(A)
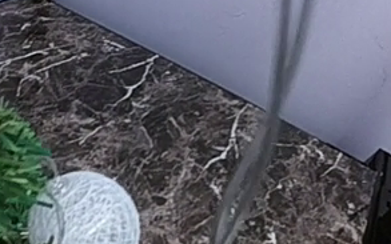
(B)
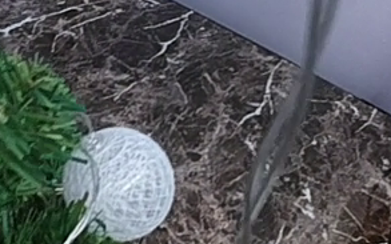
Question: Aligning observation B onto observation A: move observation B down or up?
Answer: down

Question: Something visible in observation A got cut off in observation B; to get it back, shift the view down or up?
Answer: up

